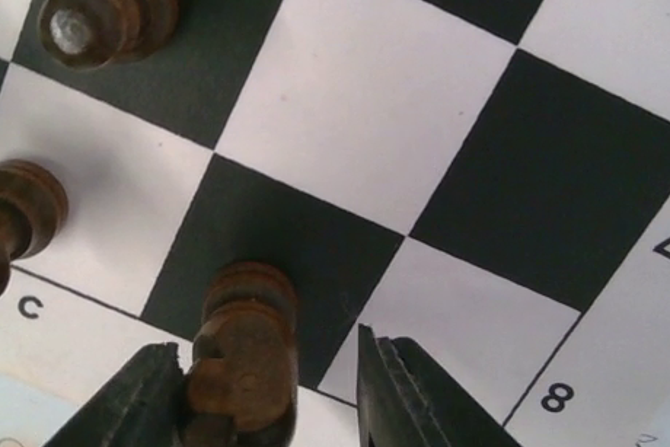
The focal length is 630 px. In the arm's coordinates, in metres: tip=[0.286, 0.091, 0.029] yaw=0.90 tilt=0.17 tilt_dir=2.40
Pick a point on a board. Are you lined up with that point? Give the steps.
Board: at (364, 91)
Going straight down, the gripper lands at: (283, 376)
Gap right in the image ≈ 0.014 m
Gap up in the image ≈ 0.040 m
Image right, in the arm's axes = (cos(yaw), sin(yaw)) = (cos(0.90), sin(0.90)) = (0.622, 0.783)
Image up, in the arm's axes = (-sin(yaw), cos(yaw)) = (-0.783, 0.622)
Move = gap right × image right + gap up × image up = 0.014 × (0.622, 0.783) + 0.040 × (-0.783, 0.622) = (-0.023, 0.036) m
New position = tip + move = (0.286, 0.091) + (-0.023, 0.036) = (0.263, 0.127) m
Distance to move = √((-0.023)² + 0.036²) = 0.043 m
Lined up (within 0.02 m)? 0.043 ≥ 0.02, so no
